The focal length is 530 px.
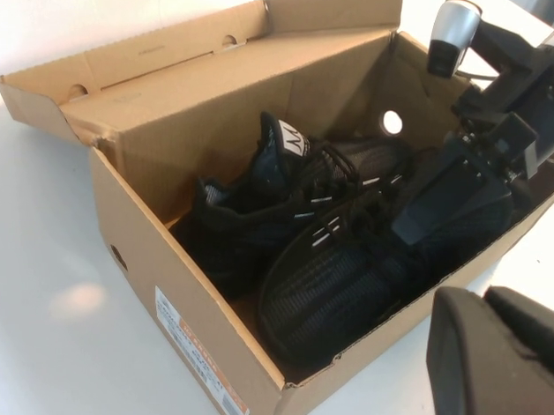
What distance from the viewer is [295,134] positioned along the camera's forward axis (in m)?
0.44

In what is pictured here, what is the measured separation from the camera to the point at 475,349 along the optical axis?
0.281 feet

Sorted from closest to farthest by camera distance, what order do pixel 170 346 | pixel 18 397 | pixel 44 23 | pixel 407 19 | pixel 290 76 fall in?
1. pixel 18 397
2. pixel 170 346
3. pixel 290 76
4. pixel 44 23
5. pixel 407 19

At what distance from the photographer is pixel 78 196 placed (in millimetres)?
500

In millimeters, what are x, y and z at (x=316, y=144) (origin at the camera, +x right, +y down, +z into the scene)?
(34, -55, 464)

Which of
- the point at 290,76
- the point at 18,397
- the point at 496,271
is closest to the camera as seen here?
the point at 18,397

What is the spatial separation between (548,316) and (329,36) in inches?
20.29

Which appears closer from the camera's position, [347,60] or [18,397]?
[18,397]

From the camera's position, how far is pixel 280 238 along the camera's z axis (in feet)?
1.42

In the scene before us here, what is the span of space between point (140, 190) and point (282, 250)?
0.12 meters

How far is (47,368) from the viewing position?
1.288 feet

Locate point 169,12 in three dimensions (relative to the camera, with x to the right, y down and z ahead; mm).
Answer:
(-136, -247, 688)

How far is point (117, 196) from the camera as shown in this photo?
1.191 feet

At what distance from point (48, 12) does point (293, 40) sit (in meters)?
0.27

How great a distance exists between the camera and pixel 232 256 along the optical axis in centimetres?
42.0

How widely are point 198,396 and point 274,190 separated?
0.17 m

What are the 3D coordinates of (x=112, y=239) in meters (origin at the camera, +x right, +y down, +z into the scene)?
(-0.129, 0.025, 0.421)

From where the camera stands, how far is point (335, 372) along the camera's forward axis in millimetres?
321

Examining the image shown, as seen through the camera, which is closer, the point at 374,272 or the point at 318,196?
the point at 374,272

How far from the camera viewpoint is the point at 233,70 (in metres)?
0.51

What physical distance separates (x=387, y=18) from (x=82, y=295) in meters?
0.39

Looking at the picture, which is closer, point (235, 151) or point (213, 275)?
point (213, 275)

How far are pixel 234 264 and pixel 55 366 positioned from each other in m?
0.15
